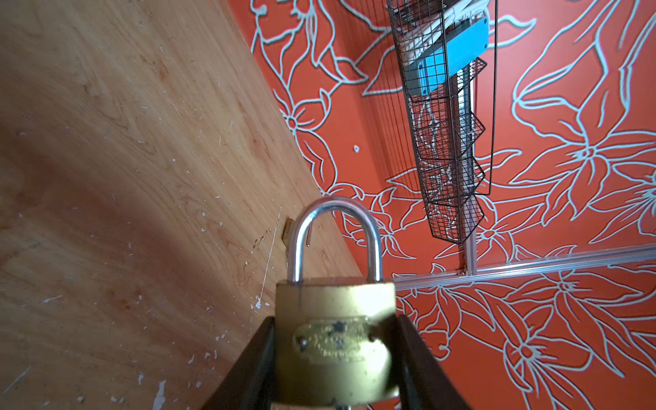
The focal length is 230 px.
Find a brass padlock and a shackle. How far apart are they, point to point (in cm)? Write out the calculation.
Brass padlock: pixel (336, 366), depth ≈ 8.1 cm
Shackle: pixel (326, 204), depth ≈ 10.0 cm
Difference in the image plane ≈ 5.3 cm
Depth difference = 10.0 − 8.1 = 1.9 cm
Total distance = √(difference in the image plane² + depth difference²) = √(5.3² + 1.9²) = 5.6 cm
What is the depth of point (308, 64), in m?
0.498
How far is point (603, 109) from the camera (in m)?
0.489
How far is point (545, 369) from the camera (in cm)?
61.7
